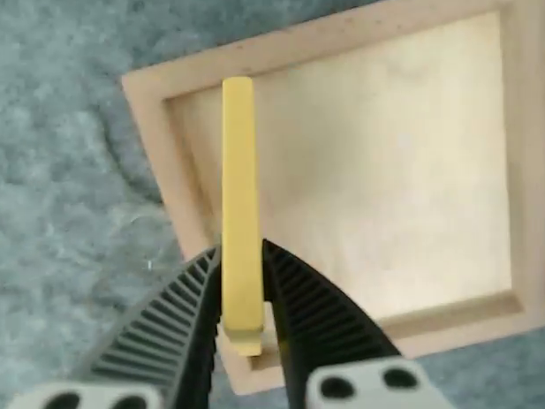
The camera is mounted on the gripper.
Prompt: Report the depth value at the tray at 146,90.
Response: About 4.9 inches

Prompt: What distance separates the tray at 146,90 from point 435,219?
Response: About 4.3 inches

Prompt: Find the depth of point 435,219.
Response: About 5.8 inches

Prompt: Find the depth of point 117,293.
Response: About 5.8 inches

Prompt: Which has the lower depth value, point 381,158 or point 280,296?
Response: Point 280,296

Prompt: Which of point 460,370 and point 79,226 is at the front, depth-wise?
Response: Point 79,226

Prompt: Would point 233,50 be more than 2.7 inches from the camera in this shot? (yes/no)
Response: Yes

